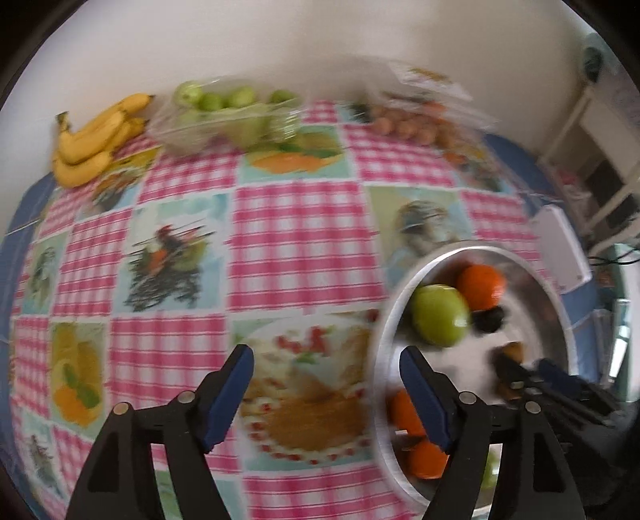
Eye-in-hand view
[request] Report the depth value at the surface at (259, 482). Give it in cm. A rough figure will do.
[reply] about 13 cm
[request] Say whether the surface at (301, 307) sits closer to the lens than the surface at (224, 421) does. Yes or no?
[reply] no
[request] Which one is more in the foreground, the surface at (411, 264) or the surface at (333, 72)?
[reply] the surface at (411, 264)
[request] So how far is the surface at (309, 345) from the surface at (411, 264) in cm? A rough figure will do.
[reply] about 11 cm
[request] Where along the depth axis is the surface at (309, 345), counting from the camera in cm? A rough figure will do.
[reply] about 17 cm
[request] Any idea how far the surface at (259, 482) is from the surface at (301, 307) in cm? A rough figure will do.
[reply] about 14 cm
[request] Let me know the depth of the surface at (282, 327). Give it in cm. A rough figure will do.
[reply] about 18 cm
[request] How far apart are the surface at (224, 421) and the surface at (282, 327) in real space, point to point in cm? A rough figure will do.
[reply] about 11 cm
